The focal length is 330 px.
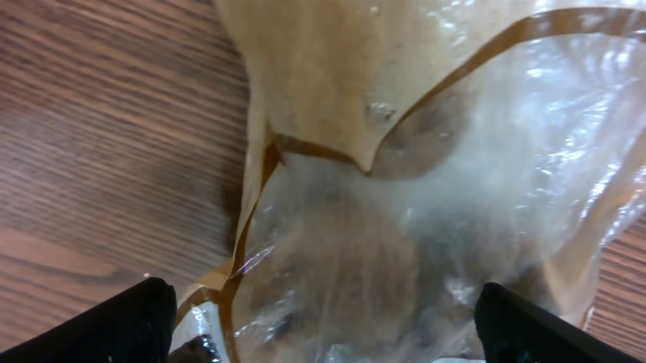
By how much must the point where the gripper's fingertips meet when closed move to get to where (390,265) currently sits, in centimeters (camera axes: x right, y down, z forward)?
(2.4, -0.4, 2.1)

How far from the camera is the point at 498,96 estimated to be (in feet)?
0.318

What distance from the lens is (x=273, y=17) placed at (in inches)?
3.83

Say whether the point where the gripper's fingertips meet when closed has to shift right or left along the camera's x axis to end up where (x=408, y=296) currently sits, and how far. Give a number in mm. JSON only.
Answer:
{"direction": "right", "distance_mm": 31}

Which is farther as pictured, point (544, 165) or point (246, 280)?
point (246, 280)

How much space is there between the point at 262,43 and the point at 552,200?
104 mm

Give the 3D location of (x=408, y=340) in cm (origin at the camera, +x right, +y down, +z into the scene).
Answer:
(3.2, 5.9, 12.2)

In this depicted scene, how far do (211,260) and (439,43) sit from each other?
0.110 meters

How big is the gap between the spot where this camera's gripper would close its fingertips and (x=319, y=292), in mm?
28

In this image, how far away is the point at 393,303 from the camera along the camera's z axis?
12.0cm

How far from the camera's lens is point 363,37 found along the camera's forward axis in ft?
0.313

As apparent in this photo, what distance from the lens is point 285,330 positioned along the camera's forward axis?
12.7 cm

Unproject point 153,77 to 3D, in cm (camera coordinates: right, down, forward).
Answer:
(-5.6, -3.5, 10.8)

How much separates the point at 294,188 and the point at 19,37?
0.342 feet

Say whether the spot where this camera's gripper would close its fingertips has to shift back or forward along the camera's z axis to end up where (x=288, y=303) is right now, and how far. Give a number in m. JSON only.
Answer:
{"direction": "forward", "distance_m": 0.029}

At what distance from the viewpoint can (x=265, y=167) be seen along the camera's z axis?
0.111 m

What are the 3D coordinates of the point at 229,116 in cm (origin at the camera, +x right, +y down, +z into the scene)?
(-3.1, -2.2, 10.9)

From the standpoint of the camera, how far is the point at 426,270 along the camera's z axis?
0.379 ft

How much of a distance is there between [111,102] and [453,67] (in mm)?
113

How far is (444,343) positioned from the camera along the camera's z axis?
120mm

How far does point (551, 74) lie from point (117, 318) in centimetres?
12.9

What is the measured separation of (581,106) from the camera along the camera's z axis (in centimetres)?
9.6

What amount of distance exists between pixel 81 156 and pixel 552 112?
0.160 meters

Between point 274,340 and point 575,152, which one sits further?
point 274,340

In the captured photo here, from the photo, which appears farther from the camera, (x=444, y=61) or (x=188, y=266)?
(x=188, y=266)
